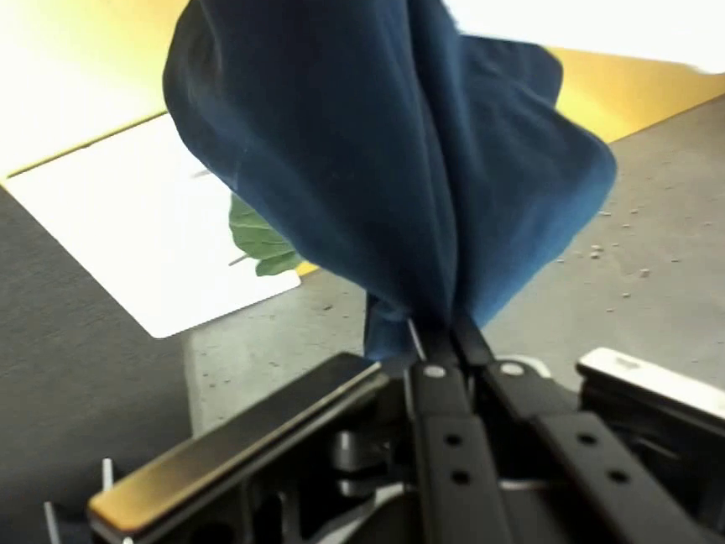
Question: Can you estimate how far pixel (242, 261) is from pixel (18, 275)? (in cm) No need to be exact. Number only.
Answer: 128

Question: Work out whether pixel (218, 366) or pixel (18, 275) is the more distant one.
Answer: pixel (18, 275)

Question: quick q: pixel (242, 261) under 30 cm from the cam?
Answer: No.

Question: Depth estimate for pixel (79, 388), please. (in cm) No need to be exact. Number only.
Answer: 216

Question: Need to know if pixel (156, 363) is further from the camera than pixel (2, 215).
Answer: Yes.

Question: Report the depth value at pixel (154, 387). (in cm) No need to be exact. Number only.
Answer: 230

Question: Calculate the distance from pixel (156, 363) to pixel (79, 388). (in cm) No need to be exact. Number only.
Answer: 28

